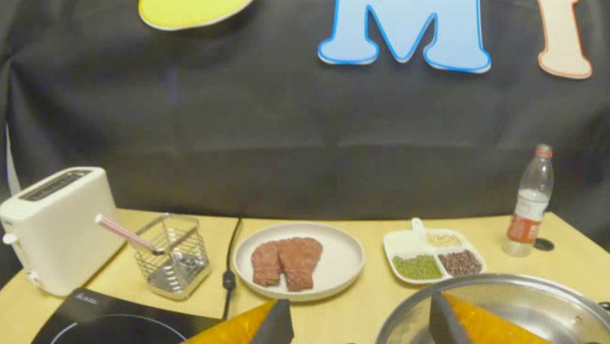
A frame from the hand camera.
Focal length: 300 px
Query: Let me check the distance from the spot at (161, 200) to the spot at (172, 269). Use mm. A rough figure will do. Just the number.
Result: 335
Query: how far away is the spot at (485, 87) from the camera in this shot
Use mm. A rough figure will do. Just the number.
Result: 529
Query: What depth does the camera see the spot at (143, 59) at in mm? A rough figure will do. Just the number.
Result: 550
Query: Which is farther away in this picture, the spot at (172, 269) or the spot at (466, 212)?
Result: spot at (466, 212)
